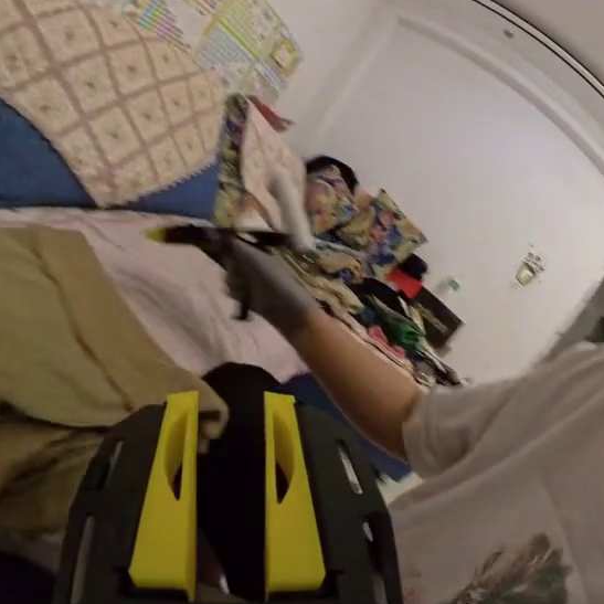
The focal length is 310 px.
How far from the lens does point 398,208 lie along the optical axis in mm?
3167

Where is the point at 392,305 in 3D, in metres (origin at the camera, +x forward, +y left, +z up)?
(2.325, -0.666, -0.003)

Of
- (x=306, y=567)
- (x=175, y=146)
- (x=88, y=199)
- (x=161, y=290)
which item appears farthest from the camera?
(x=175, y=146)

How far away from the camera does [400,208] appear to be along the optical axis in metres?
3.428

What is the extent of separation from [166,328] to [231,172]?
156.9 cm

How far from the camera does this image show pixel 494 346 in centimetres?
341.0

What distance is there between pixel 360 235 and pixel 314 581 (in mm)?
3320

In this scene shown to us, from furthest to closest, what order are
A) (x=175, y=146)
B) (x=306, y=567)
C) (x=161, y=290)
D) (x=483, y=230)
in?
(x=483, y=230) → (x=175, y=146) → (x=161, y=290) → (x=306, y=567)

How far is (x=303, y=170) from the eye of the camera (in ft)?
9.758

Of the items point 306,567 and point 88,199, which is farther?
point 88,199

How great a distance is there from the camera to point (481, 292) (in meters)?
3.340

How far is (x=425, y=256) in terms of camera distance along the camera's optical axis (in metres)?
3.458

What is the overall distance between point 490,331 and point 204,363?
144.10 inches

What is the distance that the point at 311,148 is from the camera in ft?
11.514

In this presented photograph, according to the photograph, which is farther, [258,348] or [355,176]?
[355,176]

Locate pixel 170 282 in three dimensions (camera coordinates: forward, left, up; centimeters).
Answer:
(85.6, 36.9, 7.0)

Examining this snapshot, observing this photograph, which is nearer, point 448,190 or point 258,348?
point 258,348

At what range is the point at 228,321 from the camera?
0.860 meters

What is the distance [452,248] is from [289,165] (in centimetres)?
192.9

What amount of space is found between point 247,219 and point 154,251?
111.6 centimetres

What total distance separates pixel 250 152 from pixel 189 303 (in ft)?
5.069

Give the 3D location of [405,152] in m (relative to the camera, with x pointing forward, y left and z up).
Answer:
(3.275, -1.155, 1.643)

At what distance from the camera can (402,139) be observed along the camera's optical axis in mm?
3247
